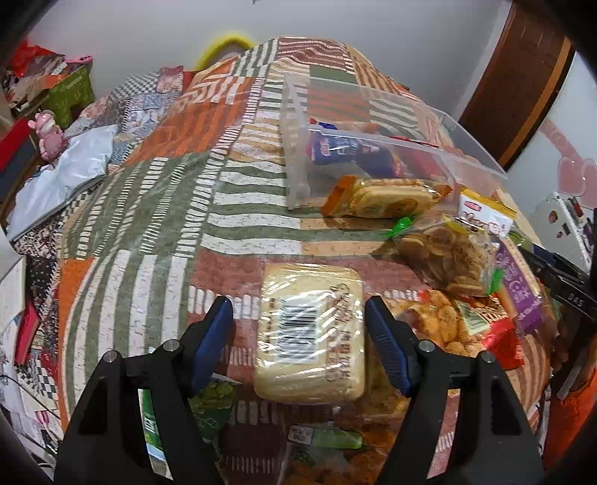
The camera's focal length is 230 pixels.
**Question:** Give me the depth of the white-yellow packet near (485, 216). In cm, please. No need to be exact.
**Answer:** 17

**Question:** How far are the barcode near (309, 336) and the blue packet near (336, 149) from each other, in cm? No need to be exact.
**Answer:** 12

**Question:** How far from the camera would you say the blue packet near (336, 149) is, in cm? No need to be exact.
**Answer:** 15

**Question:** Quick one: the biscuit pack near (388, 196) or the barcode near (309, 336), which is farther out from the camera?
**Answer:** biscuit pack

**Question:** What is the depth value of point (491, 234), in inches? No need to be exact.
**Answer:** 6

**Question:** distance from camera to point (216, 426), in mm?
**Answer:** 88

